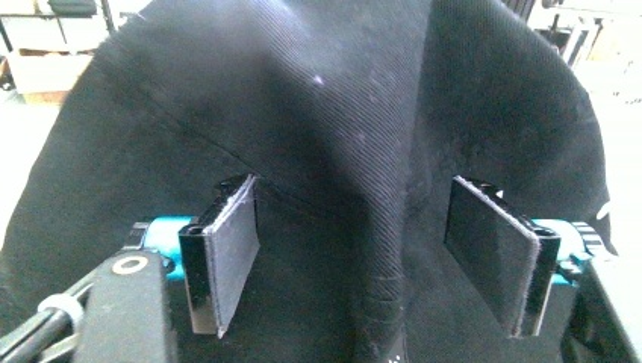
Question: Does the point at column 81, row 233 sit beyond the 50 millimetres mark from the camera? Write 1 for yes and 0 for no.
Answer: 1

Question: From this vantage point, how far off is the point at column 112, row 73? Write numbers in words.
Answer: Ninety-four millimetres

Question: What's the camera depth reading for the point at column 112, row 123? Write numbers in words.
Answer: Ninety-nine millimetres

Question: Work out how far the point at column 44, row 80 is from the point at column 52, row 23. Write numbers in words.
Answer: Seven hundred thirty-eight millimetres

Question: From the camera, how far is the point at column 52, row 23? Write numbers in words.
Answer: Two thousand three hundred seventy-five millimetres

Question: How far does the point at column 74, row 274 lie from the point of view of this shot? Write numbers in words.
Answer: Ninety-six millimetres

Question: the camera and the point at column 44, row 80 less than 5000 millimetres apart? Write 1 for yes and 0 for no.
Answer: 1

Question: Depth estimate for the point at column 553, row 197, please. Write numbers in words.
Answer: One hundred forty millimetres

